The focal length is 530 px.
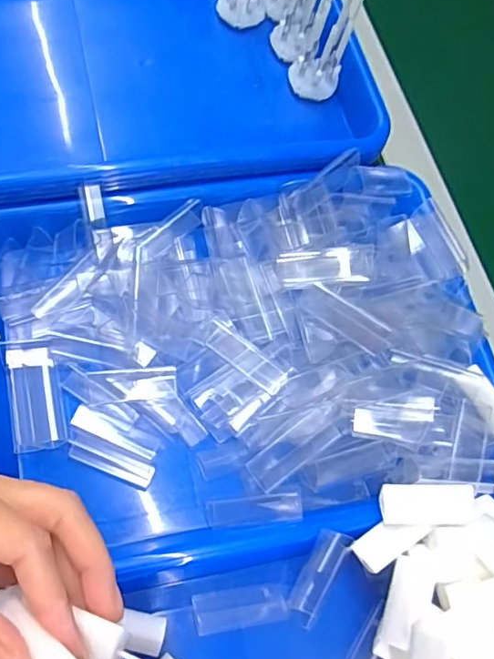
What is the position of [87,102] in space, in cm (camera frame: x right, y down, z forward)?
(-12.2, -16.7, 41.9)

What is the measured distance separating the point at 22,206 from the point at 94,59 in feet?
0.520

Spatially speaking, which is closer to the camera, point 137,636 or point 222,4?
point 137,636

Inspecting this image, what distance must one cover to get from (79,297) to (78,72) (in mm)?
200

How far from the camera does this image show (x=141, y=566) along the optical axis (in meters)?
0.263

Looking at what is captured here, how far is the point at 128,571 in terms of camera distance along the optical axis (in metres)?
0.260

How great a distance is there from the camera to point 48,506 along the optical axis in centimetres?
20.8

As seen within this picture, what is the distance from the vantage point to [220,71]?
46.5cm

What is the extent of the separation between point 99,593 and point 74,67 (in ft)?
1.291

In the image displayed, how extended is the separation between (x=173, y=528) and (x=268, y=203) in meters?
0.231

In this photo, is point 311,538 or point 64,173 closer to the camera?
point 311,538

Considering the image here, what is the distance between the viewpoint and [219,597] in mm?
284

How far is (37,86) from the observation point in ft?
1.380

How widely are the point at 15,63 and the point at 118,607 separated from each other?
1.340ft

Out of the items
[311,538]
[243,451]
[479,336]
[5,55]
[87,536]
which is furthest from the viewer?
[5,55]

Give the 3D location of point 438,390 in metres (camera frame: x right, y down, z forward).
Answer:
(0.115, 0.040, 0.332)

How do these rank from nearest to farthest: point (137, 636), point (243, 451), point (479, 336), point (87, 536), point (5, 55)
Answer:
point (87, 536) < point (137, 636) < point (243, 451) < point (479, 336) < point (5, 55)

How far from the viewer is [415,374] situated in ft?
1.102

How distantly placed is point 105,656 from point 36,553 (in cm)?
5.2

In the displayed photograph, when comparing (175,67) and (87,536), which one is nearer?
(87,536)

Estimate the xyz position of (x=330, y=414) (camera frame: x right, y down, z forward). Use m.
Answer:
(0.050, 0.055, 0.326)

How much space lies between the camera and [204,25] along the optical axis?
48.6 centimetres

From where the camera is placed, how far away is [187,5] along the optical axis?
49.3cm
